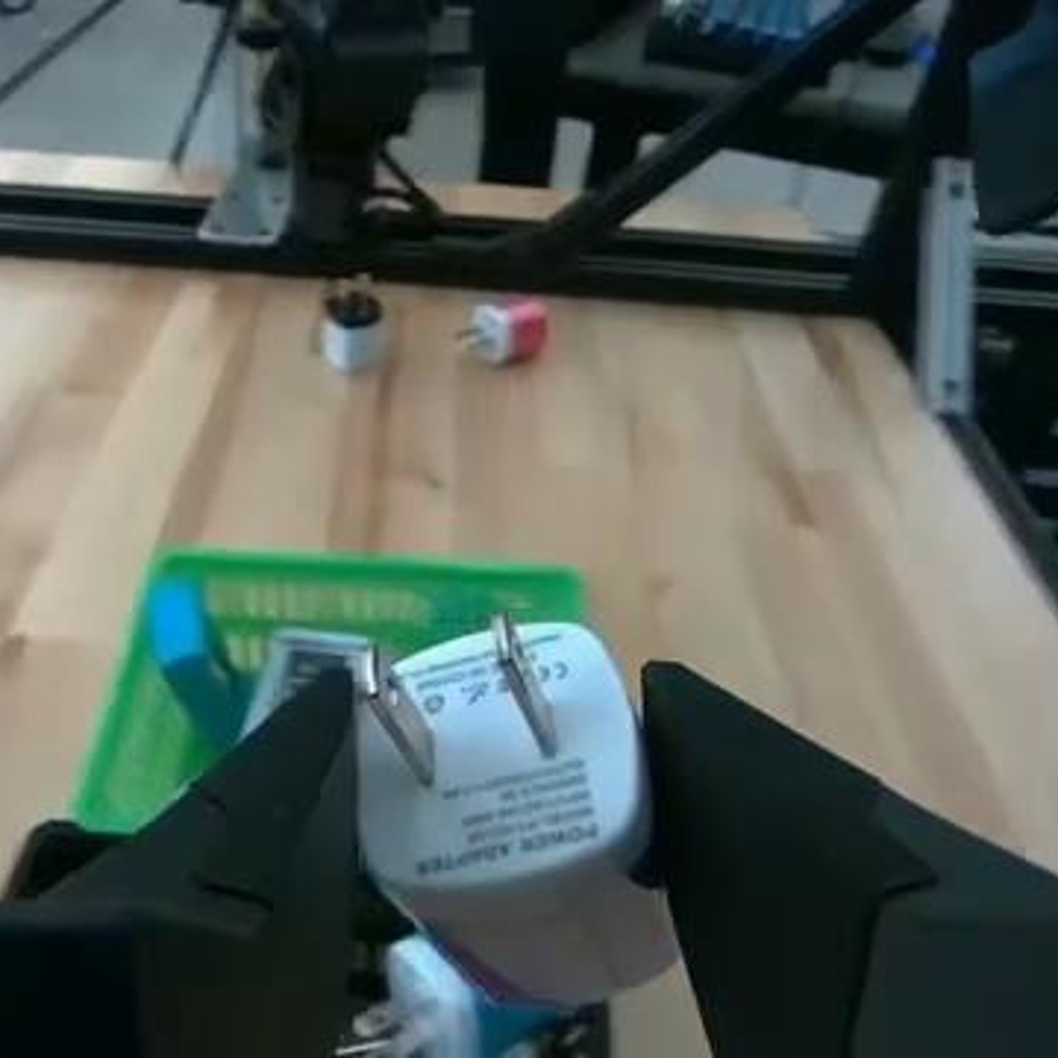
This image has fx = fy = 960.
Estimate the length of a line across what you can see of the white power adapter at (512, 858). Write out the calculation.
Actual span ≈ 4.1 cm
Edges: (472, 635), (538, 999)
Span in the image = √((538 - 472)² + (999 - 635)²) = 370 px
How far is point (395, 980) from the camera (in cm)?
23.0
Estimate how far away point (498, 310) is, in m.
0.54
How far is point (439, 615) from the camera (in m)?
0.35
